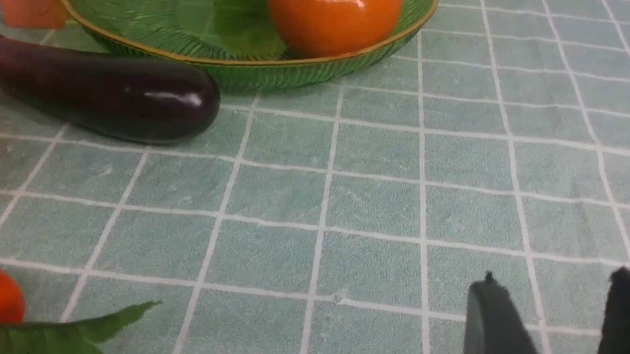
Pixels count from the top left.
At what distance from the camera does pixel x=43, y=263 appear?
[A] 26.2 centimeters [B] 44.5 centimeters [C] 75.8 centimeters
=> A
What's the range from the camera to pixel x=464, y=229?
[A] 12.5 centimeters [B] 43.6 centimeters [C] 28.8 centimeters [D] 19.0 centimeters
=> C
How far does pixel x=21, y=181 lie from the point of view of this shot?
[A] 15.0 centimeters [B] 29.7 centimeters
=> B
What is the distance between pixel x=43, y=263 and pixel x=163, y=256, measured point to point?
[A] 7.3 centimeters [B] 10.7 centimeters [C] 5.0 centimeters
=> C
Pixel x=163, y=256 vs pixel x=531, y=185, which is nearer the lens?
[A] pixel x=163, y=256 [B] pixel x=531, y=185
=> A
